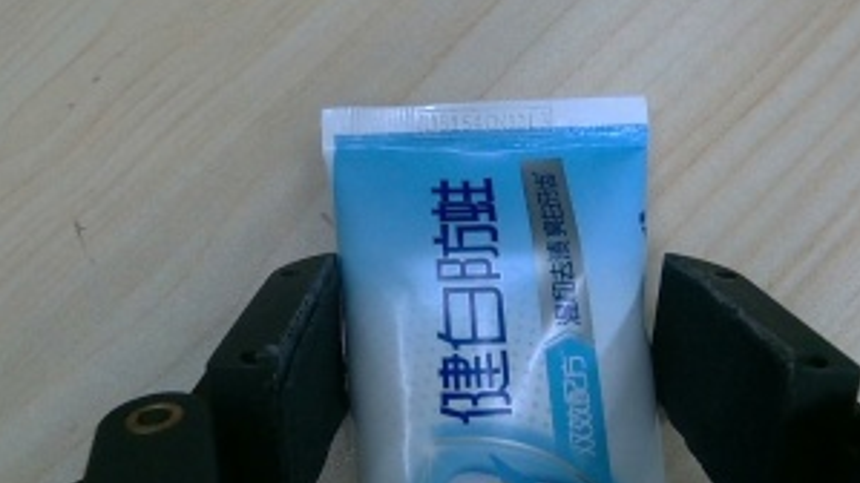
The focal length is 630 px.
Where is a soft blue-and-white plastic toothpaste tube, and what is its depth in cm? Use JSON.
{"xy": [510, 481], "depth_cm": 8.4}
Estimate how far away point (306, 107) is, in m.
0.13
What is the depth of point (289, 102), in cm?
12.8
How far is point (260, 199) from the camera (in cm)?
12.4
